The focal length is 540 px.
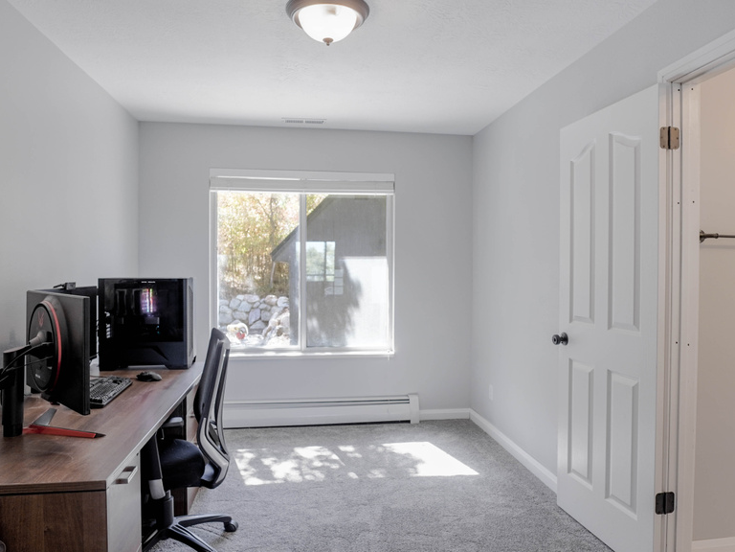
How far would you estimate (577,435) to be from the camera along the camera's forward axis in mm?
2774

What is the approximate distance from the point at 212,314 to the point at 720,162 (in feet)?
11.6

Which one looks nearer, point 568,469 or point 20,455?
point 20,455

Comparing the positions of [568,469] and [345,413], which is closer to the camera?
[568,469]

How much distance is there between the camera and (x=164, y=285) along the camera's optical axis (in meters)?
3.08

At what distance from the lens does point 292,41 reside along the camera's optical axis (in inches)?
107

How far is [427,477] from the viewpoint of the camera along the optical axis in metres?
3.37

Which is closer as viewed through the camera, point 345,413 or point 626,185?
point 626,185

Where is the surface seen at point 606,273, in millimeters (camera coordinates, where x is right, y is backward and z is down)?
(1115, -2527, -11)

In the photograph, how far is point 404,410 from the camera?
4.53 metres

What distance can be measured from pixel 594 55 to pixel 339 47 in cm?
131

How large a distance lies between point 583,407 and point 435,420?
204 centimetres

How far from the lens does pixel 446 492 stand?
10.3ft

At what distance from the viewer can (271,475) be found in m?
3.39

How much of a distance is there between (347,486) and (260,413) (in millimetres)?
1369

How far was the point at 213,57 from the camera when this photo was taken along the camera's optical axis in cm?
291

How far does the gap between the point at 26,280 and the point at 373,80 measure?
2134 mm

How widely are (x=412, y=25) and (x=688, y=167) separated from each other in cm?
135

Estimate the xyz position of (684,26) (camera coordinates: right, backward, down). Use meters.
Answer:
(1.25, -2.13, -0.98)

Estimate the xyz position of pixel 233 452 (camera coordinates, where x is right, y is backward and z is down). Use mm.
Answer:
(-933, -3790, 1227)

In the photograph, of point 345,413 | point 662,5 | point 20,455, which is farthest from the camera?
point 345,413

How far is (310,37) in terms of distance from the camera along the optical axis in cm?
267

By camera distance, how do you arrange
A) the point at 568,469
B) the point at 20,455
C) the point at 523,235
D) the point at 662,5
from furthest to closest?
the point at 523,235 > the point at 568,469 > the point at 662,5 > the point at 20,455
